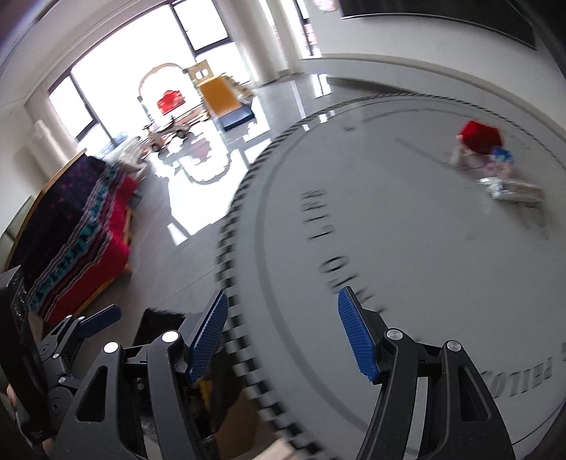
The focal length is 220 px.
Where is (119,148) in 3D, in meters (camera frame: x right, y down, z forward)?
(-1.504, -0.827, 1.449)

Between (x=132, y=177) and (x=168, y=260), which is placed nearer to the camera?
(x=168, y=260)

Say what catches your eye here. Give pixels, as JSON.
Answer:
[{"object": "red patterned throw", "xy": [78, 226]}]

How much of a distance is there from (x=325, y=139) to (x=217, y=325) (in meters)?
0.36

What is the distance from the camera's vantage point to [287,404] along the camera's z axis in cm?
13.8

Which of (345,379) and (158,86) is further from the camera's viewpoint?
(158,86)

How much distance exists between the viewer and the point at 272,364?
164 mm

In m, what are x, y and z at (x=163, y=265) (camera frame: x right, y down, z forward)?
(-0.571, 0.128, 0.920)

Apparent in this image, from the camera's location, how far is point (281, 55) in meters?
2.55

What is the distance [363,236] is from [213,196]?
41.89 inches

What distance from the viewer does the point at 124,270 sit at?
959 mm

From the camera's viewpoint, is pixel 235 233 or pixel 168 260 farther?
pixel 168 260

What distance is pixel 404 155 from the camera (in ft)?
0.91

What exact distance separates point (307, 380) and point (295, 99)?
227.1 cm

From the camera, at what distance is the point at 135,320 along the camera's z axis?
29.99 inches

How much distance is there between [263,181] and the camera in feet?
1.07

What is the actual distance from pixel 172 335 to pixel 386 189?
0.27 m

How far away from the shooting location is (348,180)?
276 mm
